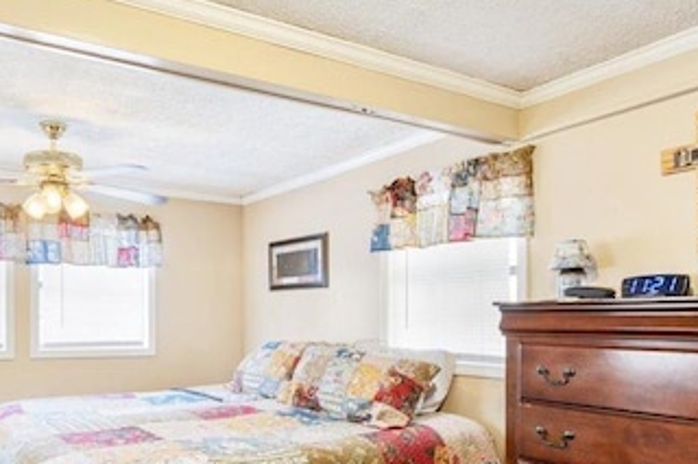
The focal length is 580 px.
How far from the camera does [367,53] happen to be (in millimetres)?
2487

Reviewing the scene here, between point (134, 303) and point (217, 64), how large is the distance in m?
2.77

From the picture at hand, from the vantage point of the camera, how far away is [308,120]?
124 inches

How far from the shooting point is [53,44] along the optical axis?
1688 mm

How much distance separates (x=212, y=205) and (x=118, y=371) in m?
1.57

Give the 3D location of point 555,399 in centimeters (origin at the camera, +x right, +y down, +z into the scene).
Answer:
(71, 62, 223)

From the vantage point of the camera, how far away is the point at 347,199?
402 cm

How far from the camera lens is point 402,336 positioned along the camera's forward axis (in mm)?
3610

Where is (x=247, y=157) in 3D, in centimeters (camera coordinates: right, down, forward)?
(-68, -47, 375)

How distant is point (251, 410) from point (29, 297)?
1.90 meters

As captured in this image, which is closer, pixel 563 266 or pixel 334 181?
pixel 563 266

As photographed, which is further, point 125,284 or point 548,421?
point 125,284

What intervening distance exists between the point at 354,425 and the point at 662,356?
4.26ft

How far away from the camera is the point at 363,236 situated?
12.7 feet

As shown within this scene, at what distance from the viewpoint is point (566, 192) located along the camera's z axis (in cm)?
296

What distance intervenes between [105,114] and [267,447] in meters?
1.83

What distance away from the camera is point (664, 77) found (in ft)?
8.79

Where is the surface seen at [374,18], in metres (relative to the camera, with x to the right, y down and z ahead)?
(0.06, -0.75, 2.25)

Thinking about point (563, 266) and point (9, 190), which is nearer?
point (563, 266)

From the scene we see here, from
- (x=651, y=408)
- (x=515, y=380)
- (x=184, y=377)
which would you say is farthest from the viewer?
(x=184, y=377)

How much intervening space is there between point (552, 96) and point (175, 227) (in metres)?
2.78

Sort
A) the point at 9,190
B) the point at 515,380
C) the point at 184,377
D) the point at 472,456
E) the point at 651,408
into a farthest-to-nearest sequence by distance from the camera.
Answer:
1. the point at 184,377
2. the point at 9,190
3. the point at 472,456
4. the point at 515,380
5. the point at 651,408

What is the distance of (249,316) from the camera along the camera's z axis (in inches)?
189
